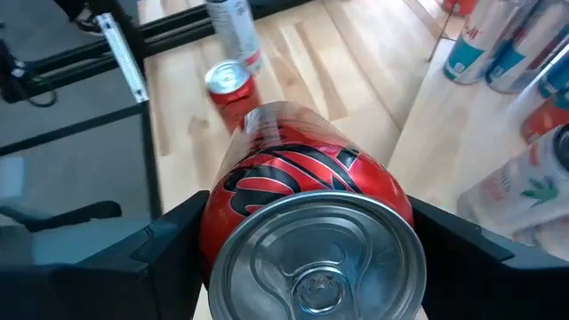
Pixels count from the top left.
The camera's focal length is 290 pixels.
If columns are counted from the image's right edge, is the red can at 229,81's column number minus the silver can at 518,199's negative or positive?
positive
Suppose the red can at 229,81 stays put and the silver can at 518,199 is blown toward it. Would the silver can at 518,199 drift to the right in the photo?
no
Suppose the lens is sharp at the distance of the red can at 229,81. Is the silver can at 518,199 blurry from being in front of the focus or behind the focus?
in front of the focus
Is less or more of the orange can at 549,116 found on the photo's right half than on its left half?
more
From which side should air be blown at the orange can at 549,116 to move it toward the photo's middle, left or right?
right
